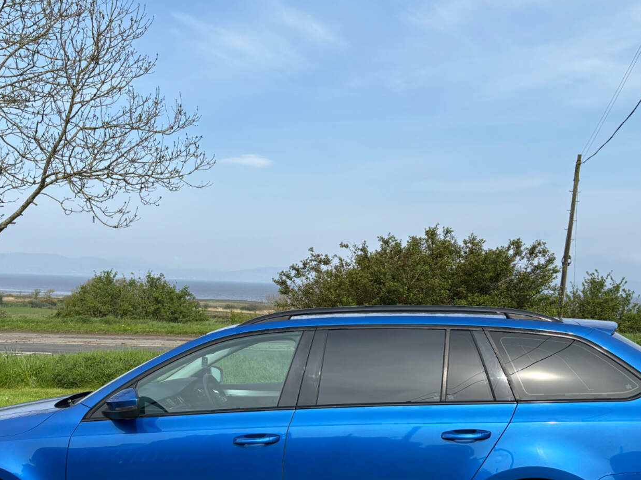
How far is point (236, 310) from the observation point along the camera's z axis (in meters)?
34.8

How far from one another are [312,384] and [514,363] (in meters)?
1.11

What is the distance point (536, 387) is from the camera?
3.72 m

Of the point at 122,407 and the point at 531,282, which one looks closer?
the point at 122,407

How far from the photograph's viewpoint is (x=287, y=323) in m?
4.04

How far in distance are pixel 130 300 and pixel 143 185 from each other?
23075mm

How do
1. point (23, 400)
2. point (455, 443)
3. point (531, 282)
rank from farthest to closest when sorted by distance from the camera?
point (531, 282) > point (23, 400) > point (455, 443)

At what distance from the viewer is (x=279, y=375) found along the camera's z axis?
393 cm

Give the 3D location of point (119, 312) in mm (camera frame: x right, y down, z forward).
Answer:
(-10344, 3763, 35435)

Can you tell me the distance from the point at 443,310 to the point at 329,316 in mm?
704

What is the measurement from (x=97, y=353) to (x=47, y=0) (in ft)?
22.4

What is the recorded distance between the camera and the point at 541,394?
12.1ft

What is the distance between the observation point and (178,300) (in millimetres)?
36625

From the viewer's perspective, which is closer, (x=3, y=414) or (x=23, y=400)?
(x=3, y=414)

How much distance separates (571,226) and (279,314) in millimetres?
24067

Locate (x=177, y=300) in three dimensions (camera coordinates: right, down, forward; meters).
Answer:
(-7.59, 3.24, 36.59)

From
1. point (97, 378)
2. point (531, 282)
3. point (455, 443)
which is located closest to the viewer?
point (455, 443)

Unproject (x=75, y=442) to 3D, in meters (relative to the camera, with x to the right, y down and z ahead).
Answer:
(-1.34, 1.11, 3.72)

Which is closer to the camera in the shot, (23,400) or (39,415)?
(39,415)

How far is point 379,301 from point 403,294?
0.63 m

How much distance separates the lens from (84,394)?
15.1 ft

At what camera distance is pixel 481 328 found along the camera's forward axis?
12.9 feet

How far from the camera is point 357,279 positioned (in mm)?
17511
